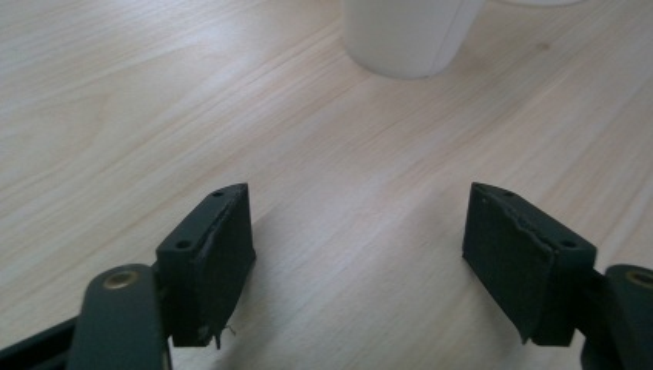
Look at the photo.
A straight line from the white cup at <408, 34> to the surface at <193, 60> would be 0.098 meters long.
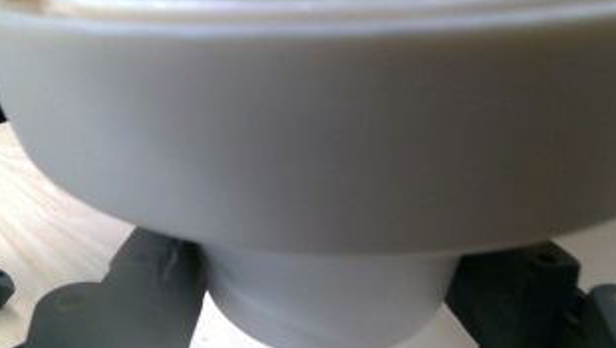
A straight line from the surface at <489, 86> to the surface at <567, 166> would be 0.015 meters long.
